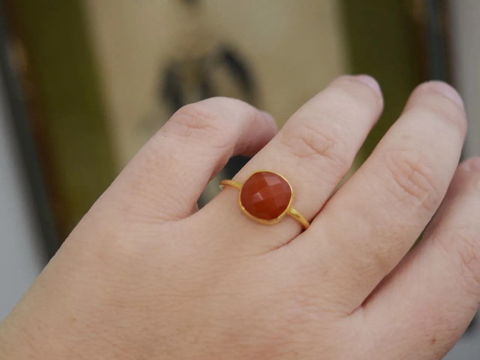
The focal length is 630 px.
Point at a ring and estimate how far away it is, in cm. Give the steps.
Location: (266, 197)
Edges: (222, 180), (309, 225)
Apparent span = sqrt((309 - 222)**2 + (225 - 180)**2) = 98 px
Actual span ~ 1.9 cm
Distance = focal length * actual span / apparent span = 630 * 1.9 / 98 = 12.2 cm
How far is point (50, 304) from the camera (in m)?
0.124
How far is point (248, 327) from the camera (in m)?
0.118
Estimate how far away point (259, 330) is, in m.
0.118
